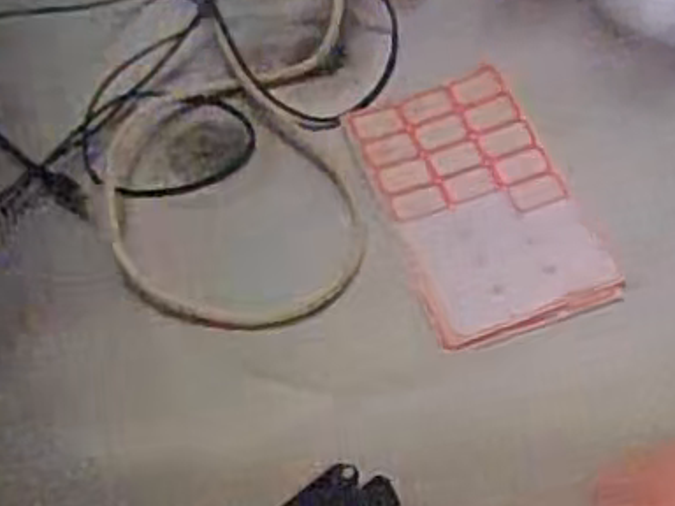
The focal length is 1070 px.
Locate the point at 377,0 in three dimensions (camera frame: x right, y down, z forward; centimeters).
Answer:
(3.0, -18.7, 79.2)

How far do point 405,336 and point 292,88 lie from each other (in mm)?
217

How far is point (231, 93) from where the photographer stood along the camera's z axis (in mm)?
771

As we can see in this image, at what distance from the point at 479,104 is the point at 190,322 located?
0.808 ft

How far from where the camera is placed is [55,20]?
0.780m

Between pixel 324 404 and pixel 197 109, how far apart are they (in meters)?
0.243

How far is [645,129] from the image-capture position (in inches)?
28.64

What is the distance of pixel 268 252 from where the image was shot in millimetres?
690

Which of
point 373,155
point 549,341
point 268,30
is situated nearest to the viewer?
point 549,341

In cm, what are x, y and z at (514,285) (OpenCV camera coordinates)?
(11.0, 2.0, 66.0)

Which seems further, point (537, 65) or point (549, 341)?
point (537, 65)

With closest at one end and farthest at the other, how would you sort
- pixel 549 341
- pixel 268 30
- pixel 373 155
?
1. pixel 549 341
2. pixel 373 155
3. pixel 268 30

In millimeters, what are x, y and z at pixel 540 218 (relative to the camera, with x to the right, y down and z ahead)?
(133, -22, 689)

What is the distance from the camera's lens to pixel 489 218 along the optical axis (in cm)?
69.2

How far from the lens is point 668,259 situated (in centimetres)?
66.2

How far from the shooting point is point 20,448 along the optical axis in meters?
0.617

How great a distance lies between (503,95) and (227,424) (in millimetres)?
294

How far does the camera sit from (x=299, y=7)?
2.662 feet

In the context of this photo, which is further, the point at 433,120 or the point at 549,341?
the point at 433,120

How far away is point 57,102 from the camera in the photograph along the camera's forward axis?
0.774m

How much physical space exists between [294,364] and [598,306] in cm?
18.9

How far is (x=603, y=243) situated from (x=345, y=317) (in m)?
0.171

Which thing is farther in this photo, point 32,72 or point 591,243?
point 32,72
